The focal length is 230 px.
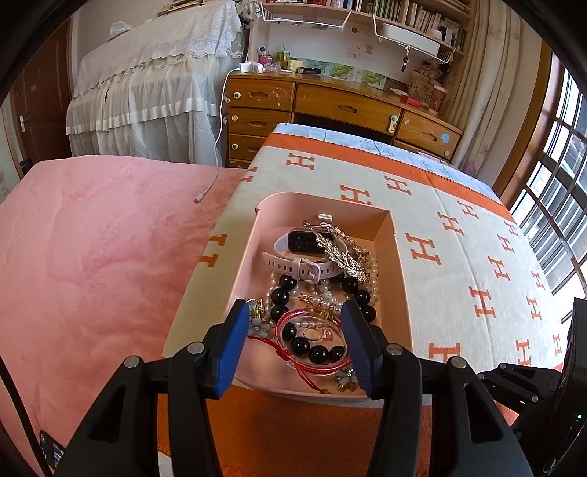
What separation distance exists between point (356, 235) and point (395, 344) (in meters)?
0.182

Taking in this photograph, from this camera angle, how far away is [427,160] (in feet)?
1.603

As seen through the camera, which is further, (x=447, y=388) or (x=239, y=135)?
(x=239, y=135)

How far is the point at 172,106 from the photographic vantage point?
0.867 meters

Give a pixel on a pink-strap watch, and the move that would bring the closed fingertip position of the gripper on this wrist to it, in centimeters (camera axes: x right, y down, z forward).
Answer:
(301, 266), offset (0.7, -2.1, 4.8)

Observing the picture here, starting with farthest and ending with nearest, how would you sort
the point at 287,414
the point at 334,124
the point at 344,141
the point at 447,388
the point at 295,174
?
the point at 334,124, the point at 344,141, the point at 295,174, the point at 287,414, the point at 447,388

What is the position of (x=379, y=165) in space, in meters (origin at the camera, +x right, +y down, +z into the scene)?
(0.170, -0.164, 0.398)

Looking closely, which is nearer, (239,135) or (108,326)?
(108,326)

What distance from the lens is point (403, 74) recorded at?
3.268 ft

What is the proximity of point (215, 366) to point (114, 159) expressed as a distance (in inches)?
34.50

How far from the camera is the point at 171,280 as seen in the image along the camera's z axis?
0.335 meters

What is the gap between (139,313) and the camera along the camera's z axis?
28.8cm

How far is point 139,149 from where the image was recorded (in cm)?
104.2

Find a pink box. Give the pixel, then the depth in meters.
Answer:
(398, 279), 0.171 meters

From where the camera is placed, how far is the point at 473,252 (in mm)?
269

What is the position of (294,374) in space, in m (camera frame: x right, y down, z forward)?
(0.002, 0.095, 0.153)

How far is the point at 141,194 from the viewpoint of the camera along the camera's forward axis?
1.533 feet

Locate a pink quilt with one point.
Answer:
[92, 257]

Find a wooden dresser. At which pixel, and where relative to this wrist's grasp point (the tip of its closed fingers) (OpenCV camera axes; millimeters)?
[330, 106], offset (176, -688, 748)

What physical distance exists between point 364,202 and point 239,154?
104.5 centimetres

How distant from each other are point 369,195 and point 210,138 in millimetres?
1052

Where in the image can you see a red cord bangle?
[294,316]

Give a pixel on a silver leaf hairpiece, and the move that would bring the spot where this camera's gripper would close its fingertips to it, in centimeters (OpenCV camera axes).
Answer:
(341,253), offset (4.0, -3.1, 5.0)
